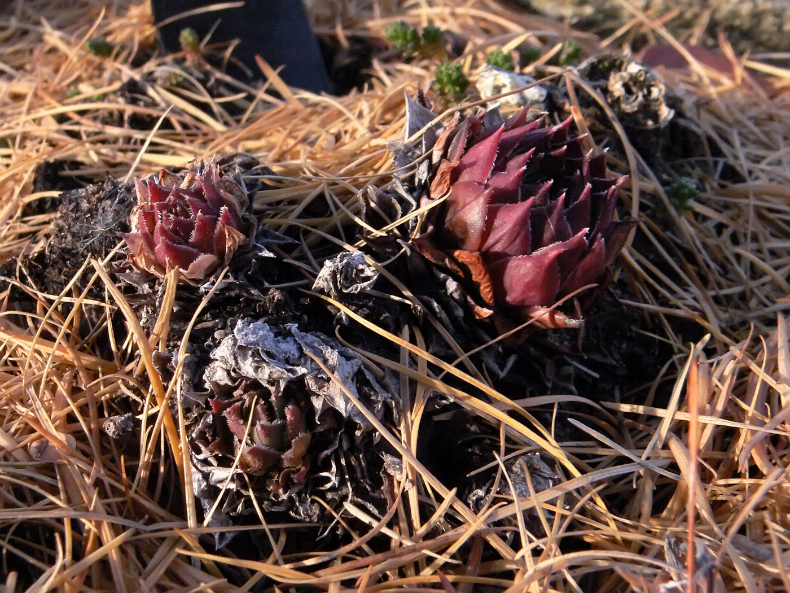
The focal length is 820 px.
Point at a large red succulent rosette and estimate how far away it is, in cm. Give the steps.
Position in the image: (525, 217)
Endpoints: (456, 126), (588, 304)
Size in pixels = √((588 - 456)² + (304 - 126)²) = 222 px
Real size ≈ 5.0 cm
Depth = focal length × real size / size in pixels = 820 × 5.0 / 222 = 18.5 cm
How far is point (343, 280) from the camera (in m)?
0.183
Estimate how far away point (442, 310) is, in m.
0.188
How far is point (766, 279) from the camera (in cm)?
23.1
